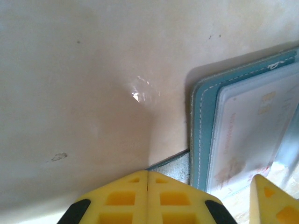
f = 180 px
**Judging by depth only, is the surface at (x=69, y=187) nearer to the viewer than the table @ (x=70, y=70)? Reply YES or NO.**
NO

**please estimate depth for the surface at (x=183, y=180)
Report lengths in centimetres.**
10.6 cm

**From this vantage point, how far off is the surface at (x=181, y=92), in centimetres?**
7.7 cm

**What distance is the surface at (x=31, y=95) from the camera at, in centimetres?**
5.4 cm

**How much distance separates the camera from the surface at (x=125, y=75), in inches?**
2.5 in

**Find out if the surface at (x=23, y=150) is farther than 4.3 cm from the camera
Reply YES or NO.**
YES

